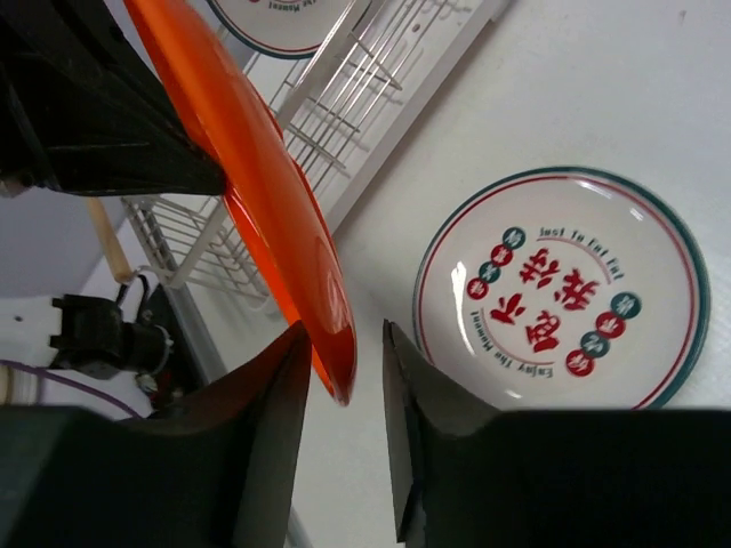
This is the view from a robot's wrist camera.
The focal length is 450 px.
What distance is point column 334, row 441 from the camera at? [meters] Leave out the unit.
0.420
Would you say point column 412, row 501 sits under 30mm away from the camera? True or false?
False
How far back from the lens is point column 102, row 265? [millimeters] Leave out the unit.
784
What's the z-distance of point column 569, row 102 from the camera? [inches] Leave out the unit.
14.4
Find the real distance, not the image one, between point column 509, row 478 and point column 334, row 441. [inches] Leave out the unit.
16.3
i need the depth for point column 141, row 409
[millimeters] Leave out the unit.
608
